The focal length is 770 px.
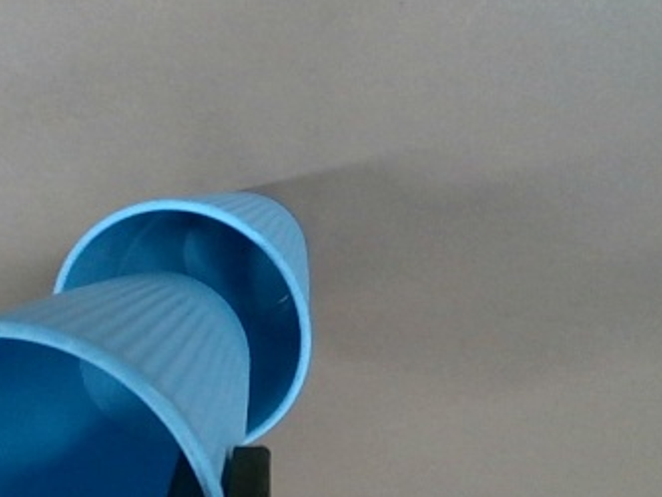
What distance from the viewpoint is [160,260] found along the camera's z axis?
0.315 metres

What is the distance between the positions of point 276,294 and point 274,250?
0.215 ft

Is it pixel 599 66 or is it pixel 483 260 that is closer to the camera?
pixel 599 66

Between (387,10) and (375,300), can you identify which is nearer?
(387,10)

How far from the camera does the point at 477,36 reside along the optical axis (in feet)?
1.040

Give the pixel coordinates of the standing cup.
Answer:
(214, 294)

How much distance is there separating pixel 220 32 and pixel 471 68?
10.7 cm

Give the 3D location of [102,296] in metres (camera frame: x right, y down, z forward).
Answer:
(-0.060, 0.012, 0.198)

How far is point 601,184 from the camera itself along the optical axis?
327 mm

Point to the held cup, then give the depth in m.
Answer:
(14,432), 0.204 m

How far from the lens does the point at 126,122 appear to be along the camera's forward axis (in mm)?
334

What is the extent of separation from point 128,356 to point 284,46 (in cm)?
21.1

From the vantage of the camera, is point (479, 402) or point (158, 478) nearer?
point (158, 478)

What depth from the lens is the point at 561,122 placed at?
1.058 feet

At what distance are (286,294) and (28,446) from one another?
0.470 ft

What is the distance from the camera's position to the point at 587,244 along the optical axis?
1.093ft

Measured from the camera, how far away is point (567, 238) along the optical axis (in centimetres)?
33.3

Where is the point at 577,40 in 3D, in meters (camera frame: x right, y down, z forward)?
(0.099, -0.084, 0.315)

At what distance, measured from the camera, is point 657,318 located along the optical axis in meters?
0.338
